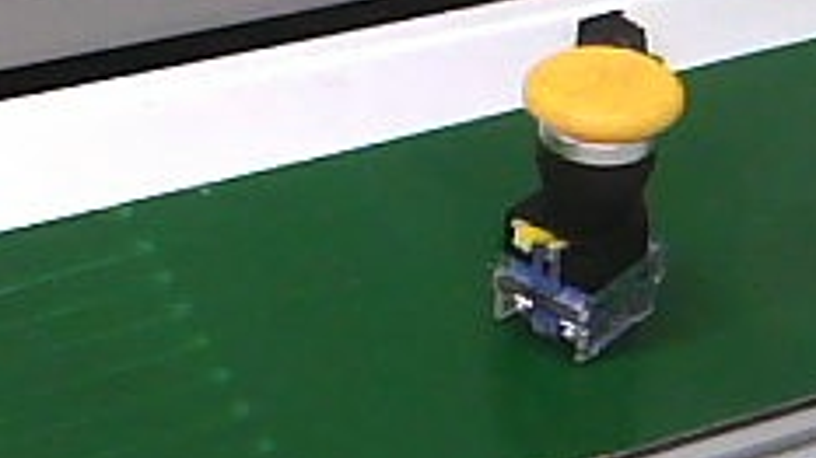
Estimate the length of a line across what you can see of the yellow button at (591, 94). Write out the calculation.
True size ≈ 3.9 cm
Edge pixels: (527, 94), (684, 94)
Apparent size = 684 − 527 = 157 px
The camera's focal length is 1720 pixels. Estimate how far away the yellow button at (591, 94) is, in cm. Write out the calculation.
Depth = focal length × true size / apparent size = 1720 × 3.9 / 157 = 42.7 cm
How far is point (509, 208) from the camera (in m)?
0.498
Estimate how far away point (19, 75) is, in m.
0.697
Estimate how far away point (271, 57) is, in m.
0.711
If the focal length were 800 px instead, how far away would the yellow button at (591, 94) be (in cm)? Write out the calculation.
Depth = focal length × true size / apparent size = 800 × 3.9 / 157 = 19.9 cm
